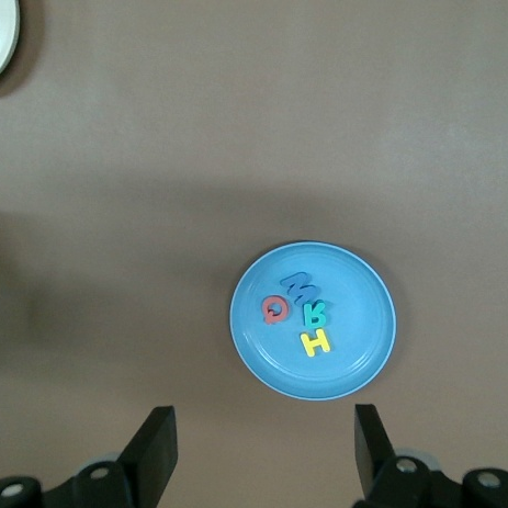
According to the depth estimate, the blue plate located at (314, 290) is 51.1 centimeters from the camera.
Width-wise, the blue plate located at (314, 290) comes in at 19.7 centimeters.
